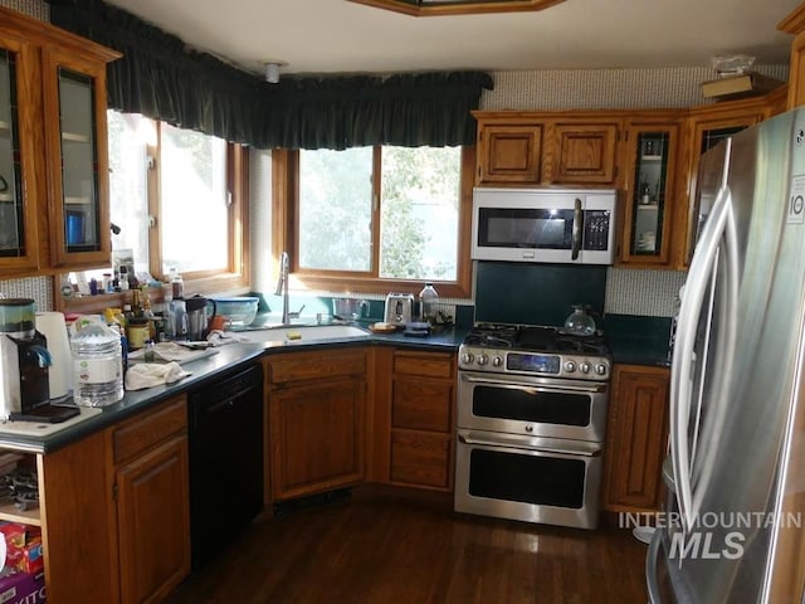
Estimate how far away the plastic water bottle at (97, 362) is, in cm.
193.7
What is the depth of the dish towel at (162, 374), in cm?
217.8
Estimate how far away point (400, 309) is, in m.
3.506
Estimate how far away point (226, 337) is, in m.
3.024
